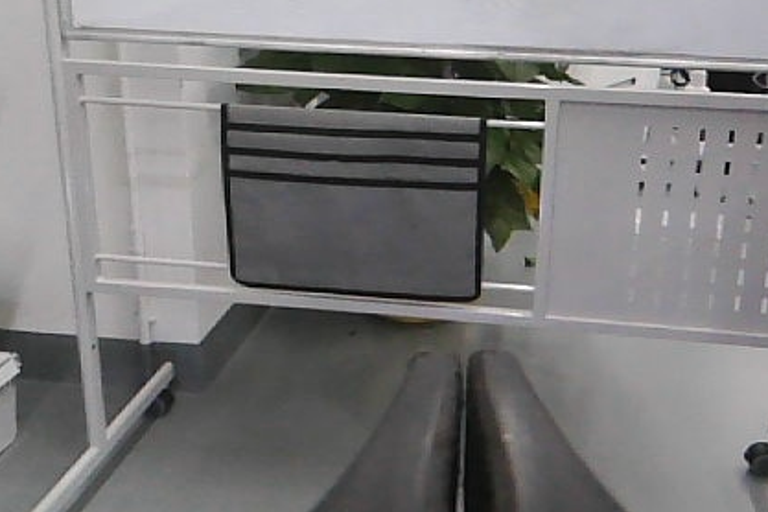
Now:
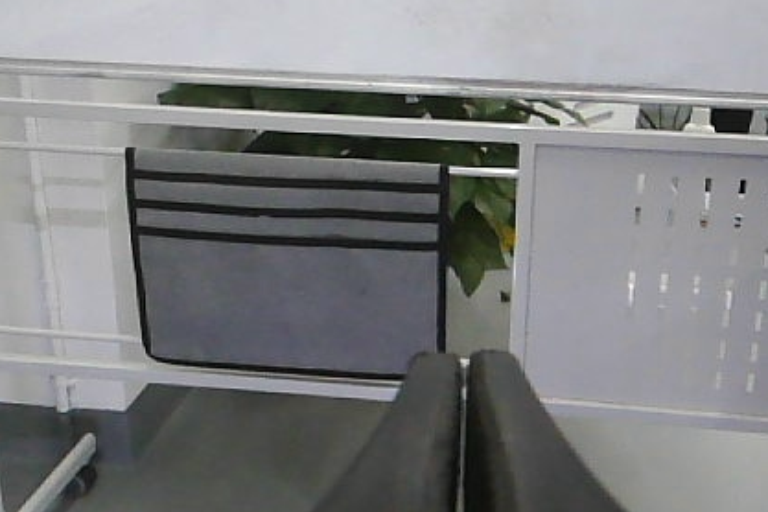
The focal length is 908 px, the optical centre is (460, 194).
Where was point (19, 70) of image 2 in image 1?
[136, 39]
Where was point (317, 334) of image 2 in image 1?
[376, 260]
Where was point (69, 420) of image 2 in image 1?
[150, 351]
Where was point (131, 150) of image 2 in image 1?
[226, 106]
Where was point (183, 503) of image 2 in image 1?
[249, 422]
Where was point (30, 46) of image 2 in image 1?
[145, 19]
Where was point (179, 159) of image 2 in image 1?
[265, 113]
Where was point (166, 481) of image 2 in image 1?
[234, 405]
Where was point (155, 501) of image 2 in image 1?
[226, 420]
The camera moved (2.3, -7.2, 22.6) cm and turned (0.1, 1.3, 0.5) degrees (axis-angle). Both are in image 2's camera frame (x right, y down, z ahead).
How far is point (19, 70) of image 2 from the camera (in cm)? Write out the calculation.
Same point in image 1: (136, 39)
Lens distortion: small
Corrected for the turn = (136, 39) rotated by (-0.1, -1.3, -0.5) degrees = (111, 42)
Parallax in x = 111 - 19 = 92 px
Pixels from centre = 111 - 460 = -349 px
Depth = (focal length × move right - pixels from centre × move ahead) / parallax = (908 × 2.3 - (-349) × 22.6) / 92 = (2088.4 - (-7887.4)) / 92 = 9975.8 / 92 = 108.4 cm
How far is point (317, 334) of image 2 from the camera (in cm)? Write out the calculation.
Same point in image 1: (376, 260)
Lens distortion: small
Corrected for the turn = (376, 260) rotated by (-0.1, -1.3, -0.5) degrees = (356, 263)
Parallax in y = 263 - 334 = -71 px
Pixels from centre = 263 - 194 = 69 px
Depth = (focal length × move down - pixels from centre × move ahead) / parallax = (908 × (-7.2) - 69 × 22.6) / (-71) = (-6537.6 - 1559.4) / (-71) = -8097 / (-71) = 114.0 cm
